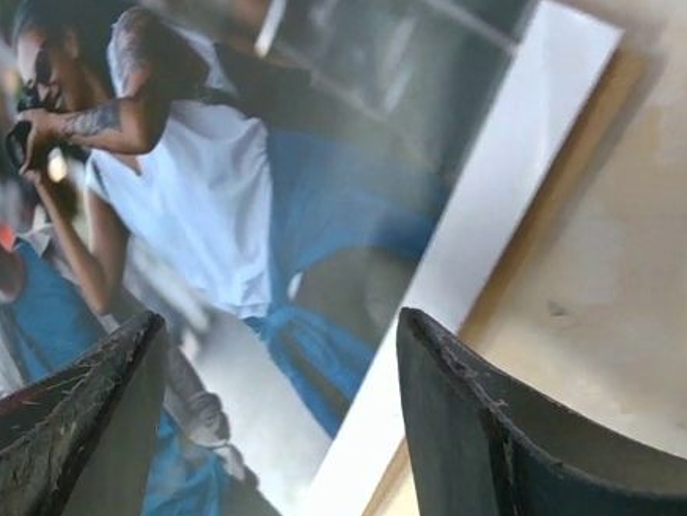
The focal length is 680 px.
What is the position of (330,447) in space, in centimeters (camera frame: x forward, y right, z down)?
(19.7, -0.4, 5.4)

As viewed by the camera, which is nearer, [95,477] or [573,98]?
[95,477]

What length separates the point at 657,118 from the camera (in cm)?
13.1

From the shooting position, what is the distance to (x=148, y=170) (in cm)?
21.4

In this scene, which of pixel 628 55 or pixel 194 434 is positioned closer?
pixel 628 55

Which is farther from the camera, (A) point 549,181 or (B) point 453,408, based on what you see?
(A) point 549,181

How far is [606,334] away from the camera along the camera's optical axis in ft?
0.480

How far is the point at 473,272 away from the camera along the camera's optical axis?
0.159m

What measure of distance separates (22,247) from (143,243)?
0.078 metres

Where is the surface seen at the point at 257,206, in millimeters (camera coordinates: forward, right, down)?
(192, -25, -15)

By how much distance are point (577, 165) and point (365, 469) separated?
10.2 cm

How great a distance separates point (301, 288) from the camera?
0.190 m

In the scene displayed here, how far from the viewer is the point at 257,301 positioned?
0.657 ft

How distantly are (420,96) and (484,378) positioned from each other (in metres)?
0.075

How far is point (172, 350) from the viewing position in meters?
0.227

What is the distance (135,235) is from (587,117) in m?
0.149

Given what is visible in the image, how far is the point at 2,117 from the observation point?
25.5cm

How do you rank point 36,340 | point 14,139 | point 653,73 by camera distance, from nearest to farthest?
1. point 653,73
2. point 14,139
3. point 36,340

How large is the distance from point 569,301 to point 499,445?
0.075 m

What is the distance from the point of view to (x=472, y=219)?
0.156 m

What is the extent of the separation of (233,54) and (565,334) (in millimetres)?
112

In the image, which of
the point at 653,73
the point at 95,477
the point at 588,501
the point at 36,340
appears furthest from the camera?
the point at 36,340

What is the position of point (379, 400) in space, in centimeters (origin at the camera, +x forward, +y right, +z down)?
(18.3, 0.9, 3.8)
